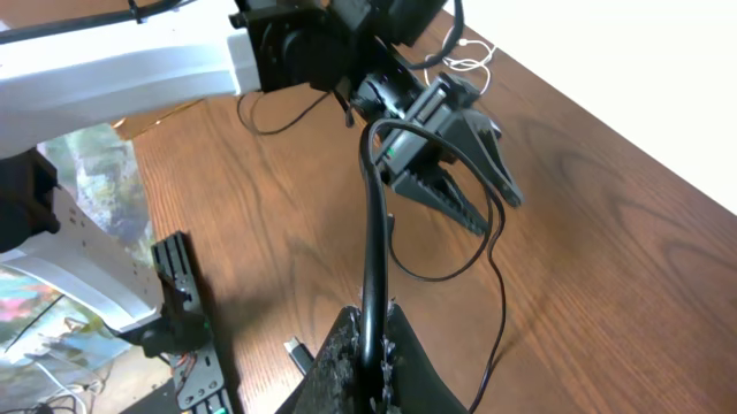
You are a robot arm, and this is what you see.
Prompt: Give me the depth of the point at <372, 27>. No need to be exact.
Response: 29 cm

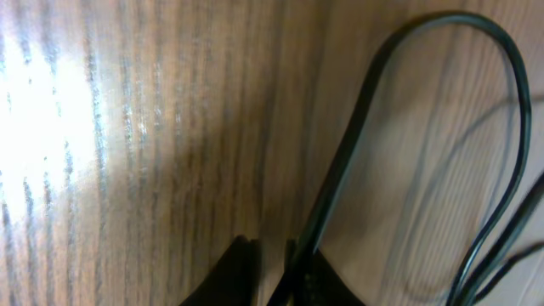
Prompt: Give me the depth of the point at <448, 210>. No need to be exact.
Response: 17 cm

